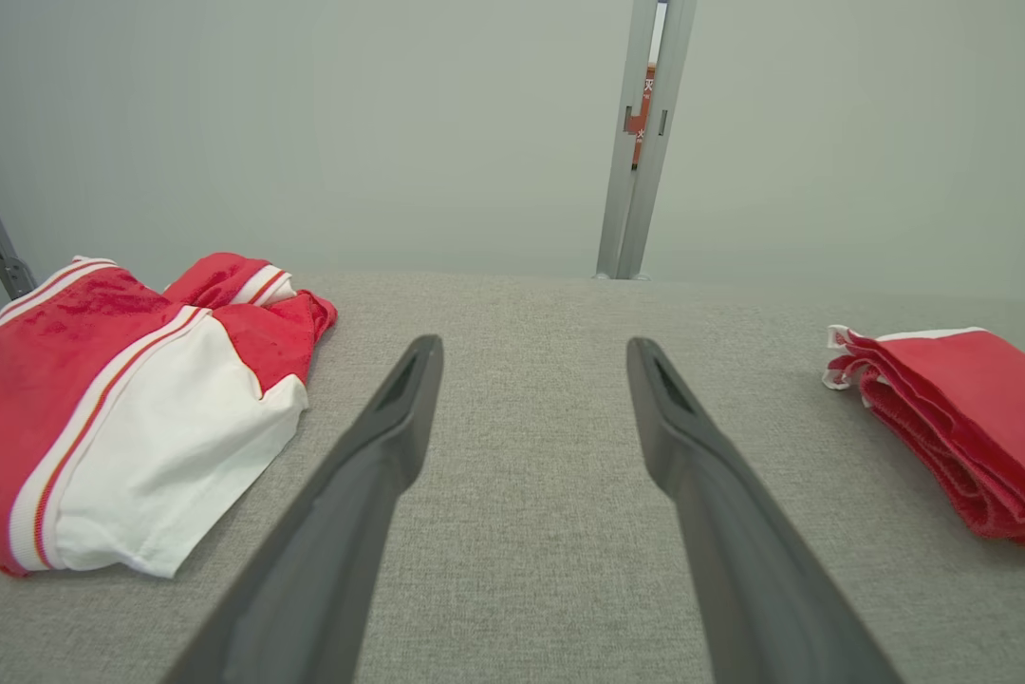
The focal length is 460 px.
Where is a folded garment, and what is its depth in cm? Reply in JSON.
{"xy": [985, 427], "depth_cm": 21.4}
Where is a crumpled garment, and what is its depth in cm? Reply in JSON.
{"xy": [102, 409], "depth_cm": 21.3}
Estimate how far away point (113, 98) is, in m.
0.62
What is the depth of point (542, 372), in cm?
31.3
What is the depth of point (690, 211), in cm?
74.3
